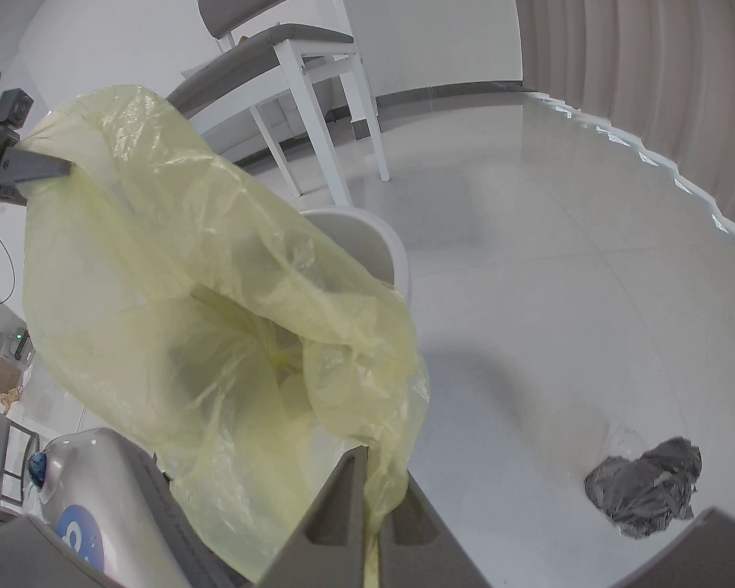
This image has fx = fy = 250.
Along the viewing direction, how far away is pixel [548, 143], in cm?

75.2 centimetres

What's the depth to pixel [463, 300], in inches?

16.1 inches

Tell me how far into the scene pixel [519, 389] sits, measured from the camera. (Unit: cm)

29.1 centimetres

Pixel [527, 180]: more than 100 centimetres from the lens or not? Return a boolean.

False

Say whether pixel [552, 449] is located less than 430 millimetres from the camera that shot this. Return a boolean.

True

